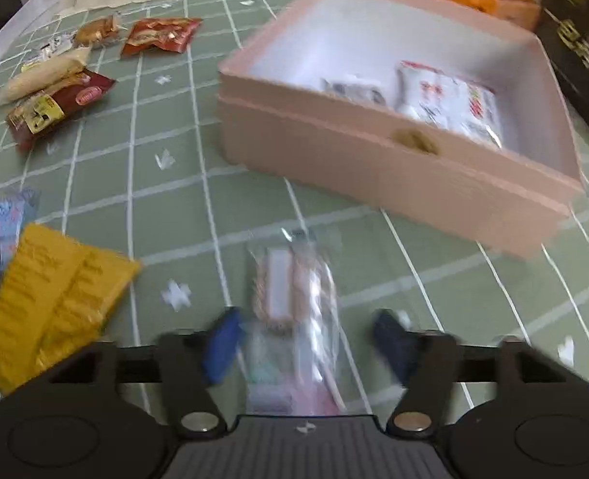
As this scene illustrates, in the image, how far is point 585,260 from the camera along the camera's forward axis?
185mm

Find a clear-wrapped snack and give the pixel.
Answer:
(296, 291)

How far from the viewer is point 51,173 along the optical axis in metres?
0.221

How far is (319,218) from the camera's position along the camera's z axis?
20.0 cm

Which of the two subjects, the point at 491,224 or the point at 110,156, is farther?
the point at 110,156

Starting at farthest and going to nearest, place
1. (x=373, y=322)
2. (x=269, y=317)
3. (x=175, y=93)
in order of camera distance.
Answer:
(x=175, y=93)
(x=373, y=322)
(x=269, y=317)

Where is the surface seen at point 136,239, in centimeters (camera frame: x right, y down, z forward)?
(-9.1, 0.0, 19.3)

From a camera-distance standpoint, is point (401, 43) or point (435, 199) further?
point (401, 43)

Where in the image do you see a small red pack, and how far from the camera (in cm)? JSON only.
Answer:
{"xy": [158, 36], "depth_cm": 30.0}

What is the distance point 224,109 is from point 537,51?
26.0 centimetres

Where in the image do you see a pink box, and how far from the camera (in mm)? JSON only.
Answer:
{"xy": [398, 156], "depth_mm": 167}

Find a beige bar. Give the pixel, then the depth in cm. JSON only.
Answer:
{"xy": [45, 73], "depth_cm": 27.0}

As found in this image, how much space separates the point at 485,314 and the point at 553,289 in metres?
0.056

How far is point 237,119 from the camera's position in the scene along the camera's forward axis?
0.616 ft

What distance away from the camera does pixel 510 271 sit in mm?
183

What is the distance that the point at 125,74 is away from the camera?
285 mm

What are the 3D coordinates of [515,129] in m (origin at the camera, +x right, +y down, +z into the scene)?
(0.178, -0.088, 0.242)

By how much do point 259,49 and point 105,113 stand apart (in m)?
0.147

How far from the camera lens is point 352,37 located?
0.298 meters

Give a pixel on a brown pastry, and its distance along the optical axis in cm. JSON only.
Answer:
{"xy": [95, 30], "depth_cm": 31.1}

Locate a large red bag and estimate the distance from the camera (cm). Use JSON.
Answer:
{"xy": [55, 108], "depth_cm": 23.2}

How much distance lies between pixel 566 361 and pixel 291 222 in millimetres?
180

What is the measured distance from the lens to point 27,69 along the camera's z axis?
0.293 metres
